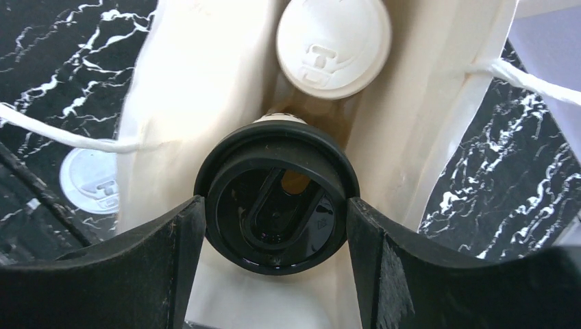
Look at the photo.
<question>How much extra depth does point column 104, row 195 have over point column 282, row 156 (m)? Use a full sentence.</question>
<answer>From the camera, point column 104, row 195 is more distant than point column 282, row 156 by 0.211 m.</answer>
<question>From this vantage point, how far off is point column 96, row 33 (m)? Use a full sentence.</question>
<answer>The picture puts point column 96, row 33 at a depth of 0.352 m.</answer>
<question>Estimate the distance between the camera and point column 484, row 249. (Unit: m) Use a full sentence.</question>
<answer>From the viewpoint of this photo, point column 484, row 249 is 0.524 m away.</answer>
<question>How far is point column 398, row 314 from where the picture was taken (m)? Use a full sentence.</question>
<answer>Measured from the camera, point column 398, row 314 is 0.080 m away.</answer>
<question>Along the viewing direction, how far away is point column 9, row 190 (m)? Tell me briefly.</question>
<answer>The depth at point column 9, row 190 is 0.331 m.</answer>
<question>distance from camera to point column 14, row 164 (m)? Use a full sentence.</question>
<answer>From where the picture was taken, point column 14, row 164 is about 0.332 m away.</answer>
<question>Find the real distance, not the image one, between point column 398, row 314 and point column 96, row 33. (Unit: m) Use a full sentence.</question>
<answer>Taking depth into account, point column 398, row 314 and point column 96, row 33 are 0.427 m apart.</answer>
